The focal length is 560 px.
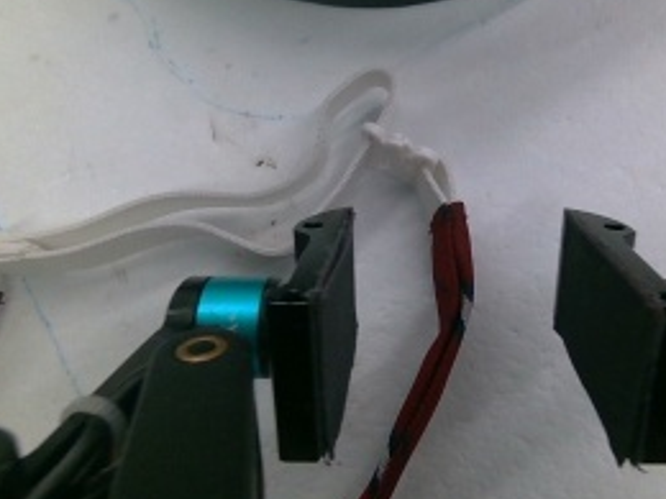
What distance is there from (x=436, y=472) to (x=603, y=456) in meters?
0.035

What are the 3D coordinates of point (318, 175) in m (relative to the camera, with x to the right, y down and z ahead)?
(-0.003, -0.018, 0.132)

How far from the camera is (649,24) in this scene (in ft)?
0.414

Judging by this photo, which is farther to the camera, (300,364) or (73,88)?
(73,88)

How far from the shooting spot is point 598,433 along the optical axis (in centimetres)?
11.3

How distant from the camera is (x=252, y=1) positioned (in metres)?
0.143

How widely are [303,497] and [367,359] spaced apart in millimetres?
31

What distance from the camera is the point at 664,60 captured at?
12.4 centimetres

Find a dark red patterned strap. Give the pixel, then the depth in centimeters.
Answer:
(449, 305), 12.1 centimeters

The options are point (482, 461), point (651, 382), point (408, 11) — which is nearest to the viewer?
point (651, 382)

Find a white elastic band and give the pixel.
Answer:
(247, 195)

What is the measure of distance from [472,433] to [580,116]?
7.7cm

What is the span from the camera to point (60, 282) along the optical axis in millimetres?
137

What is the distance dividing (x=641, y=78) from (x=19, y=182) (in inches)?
6.00

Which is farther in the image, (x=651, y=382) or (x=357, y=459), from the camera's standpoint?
(x=357, y=459)

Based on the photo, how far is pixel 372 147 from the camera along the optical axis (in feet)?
0.415

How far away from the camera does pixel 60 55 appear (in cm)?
14.8

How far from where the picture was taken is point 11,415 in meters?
0.133

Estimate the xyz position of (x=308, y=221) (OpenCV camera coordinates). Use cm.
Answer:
(-0.4, -0.5, 9.6)
